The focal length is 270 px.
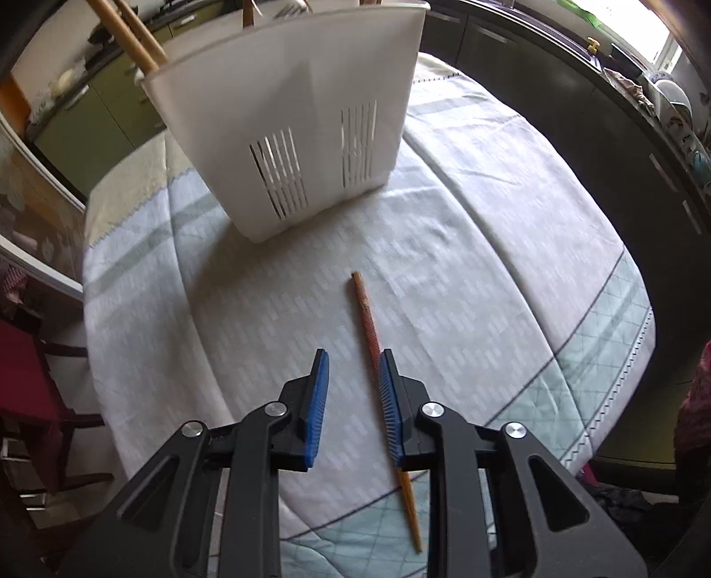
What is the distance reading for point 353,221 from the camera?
0.214 meters

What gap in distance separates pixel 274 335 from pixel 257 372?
1.14 inches

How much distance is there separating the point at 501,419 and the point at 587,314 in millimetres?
138

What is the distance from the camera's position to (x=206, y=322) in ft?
0.619

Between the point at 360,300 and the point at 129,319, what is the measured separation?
0.211 m

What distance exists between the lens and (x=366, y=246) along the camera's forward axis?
0.207 metres

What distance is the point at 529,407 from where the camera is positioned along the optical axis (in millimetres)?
168

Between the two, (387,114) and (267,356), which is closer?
(387,114)

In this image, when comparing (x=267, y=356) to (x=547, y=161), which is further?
(x=547, y=161)

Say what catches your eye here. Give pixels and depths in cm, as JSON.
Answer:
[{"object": "table", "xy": [489, 267], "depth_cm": 20.3}, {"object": "single red-and-tan chopstick", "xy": [371, 325], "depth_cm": 18.7}, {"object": "white slotted utensil holder", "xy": [301, 125], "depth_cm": 12.4}]

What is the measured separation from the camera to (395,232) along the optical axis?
0.693ft

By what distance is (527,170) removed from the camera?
0.240 meters

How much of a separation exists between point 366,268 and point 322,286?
0.114 feet

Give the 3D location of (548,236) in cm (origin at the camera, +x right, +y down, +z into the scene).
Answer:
(19.0, -5.4, 21.4)

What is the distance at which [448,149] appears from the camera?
0.242m

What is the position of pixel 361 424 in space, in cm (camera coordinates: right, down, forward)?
(0.6, 8.9, 16.8)

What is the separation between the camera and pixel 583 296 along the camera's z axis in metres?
0.195
